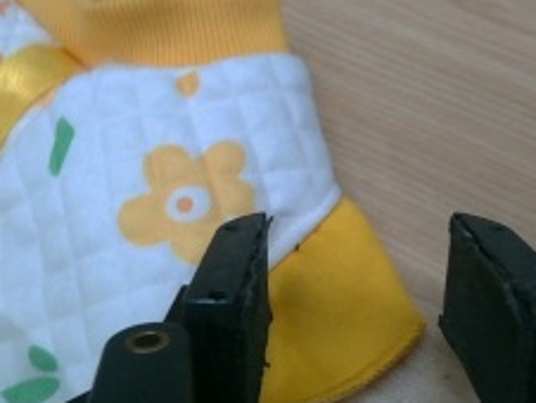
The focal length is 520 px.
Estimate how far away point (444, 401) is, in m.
0.109
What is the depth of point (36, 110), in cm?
13.8
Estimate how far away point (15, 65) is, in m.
0.143
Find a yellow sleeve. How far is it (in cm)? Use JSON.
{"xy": [335, 299], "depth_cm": 11.2}
